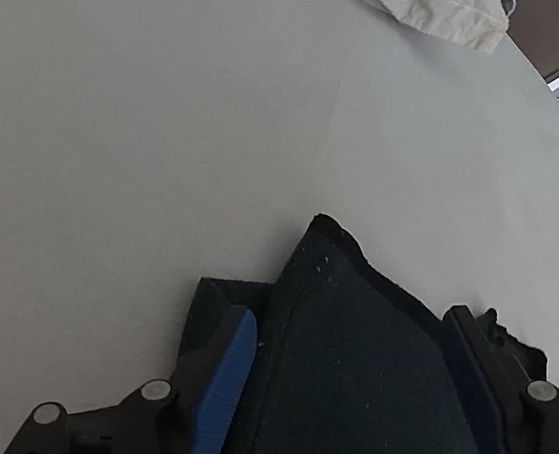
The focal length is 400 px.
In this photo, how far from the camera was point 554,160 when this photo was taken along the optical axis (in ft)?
2.25

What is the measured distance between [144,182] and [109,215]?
0.085 feet

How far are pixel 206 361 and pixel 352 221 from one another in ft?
0.61

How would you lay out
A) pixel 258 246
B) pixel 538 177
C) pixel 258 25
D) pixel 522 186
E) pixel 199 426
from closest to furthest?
pixel 199 426 < pixel 258 246 < pixel 258 25 < pixel 522 186 < pixel 538 177

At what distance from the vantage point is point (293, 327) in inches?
7.44

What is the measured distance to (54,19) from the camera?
0.600ft

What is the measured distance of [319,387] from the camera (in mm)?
183

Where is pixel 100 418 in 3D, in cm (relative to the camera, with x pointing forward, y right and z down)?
(7.7, -4.2, 4.3)

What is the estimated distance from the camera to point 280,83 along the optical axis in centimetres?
27.5

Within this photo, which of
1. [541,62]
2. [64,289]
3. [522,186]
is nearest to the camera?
[64,289]

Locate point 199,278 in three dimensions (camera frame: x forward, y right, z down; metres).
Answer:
(0.186, -0.038, 0.024)

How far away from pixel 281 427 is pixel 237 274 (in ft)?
0.25

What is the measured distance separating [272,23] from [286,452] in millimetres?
301

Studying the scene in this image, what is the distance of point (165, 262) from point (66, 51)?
12.9 cm

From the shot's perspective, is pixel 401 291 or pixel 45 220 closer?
pixel 45 220

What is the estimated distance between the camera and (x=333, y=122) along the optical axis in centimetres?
29.2

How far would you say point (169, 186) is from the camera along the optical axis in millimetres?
195

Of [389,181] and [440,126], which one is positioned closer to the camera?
[389,181]

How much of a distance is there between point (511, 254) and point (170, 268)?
37.5cm

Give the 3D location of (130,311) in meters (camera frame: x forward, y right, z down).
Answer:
(0.161, -0.065, 0.036)

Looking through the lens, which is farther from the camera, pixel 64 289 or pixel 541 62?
pixel 541 62

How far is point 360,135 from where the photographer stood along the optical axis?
30.5 cm

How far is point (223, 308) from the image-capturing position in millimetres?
168
